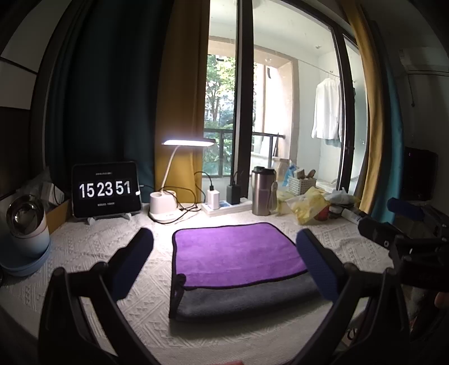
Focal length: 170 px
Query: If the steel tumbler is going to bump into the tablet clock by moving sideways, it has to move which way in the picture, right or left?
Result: left
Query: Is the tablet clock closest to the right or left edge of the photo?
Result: left
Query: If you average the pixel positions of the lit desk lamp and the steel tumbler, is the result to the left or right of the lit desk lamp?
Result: right
